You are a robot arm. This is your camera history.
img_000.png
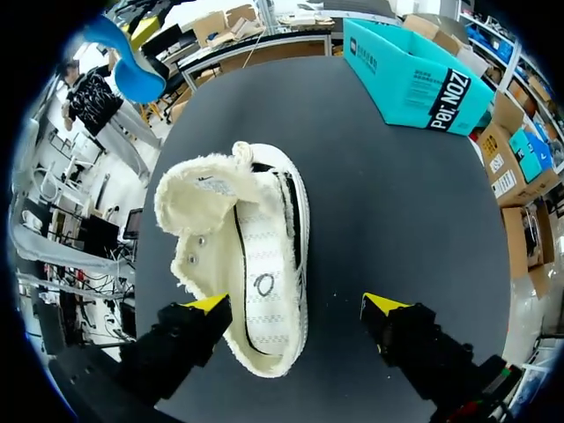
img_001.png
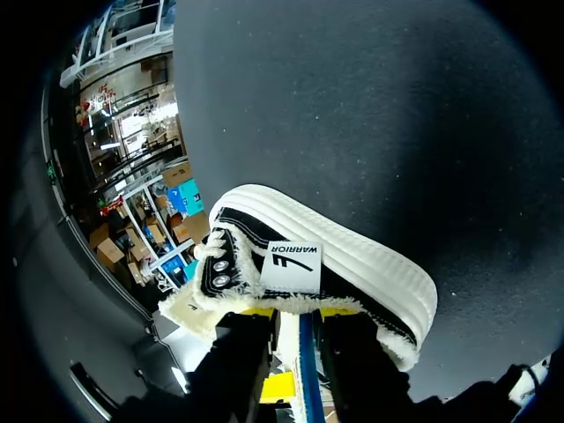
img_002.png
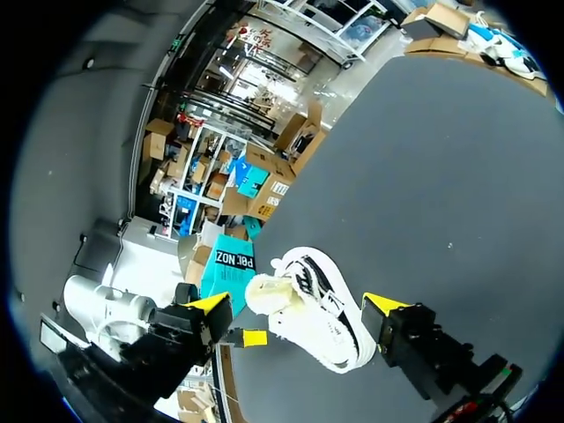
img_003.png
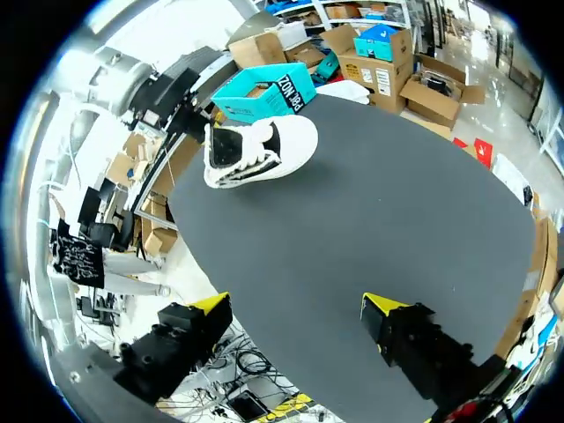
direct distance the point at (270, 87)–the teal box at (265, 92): 1.0 inches.
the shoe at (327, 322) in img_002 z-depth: 8.7 inches.
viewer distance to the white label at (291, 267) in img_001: 4.2 inches.
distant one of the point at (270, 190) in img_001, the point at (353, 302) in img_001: The point at (270, 190) in img_001.
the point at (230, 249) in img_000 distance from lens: 7.3 inches.
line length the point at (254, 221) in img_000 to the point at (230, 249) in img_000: 1.7 inches.
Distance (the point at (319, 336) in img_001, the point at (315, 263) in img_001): 1.6 inches.
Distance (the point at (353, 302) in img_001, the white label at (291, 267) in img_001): 1.6 inches.
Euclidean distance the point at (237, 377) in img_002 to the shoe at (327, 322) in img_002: 24.3 inches.
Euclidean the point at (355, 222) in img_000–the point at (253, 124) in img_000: 9.7 inches.
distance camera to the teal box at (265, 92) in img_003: 16.2 inches.
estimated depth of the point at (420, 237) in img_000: 7.8 inches.
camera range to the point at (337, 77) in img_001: 2.9 inches.
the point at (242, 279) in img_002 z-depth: 22.2 inches.
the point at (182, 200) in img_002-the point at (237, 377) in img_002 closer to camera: The point at (237, 377) in img_002.
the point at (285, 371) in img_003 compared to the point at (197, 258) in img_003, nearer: The point at (285, 371) in img_003.
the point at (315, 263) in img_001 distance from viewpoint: 4.1 inches.
